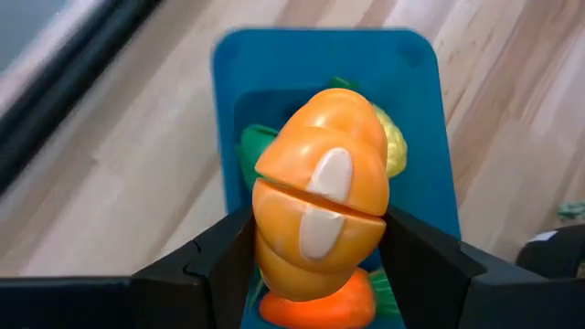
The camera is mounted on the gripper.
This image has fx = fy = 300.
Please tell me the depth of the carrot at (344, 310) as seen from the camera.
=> approx. 17.2 centimetres
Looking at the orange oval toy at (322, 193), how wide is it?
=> approx. 4.1 centimetres
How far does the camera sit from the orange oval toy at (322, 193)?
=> approx. 8.0 centimetres
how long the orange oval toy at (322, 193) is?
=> approx. 6.4 centimetres
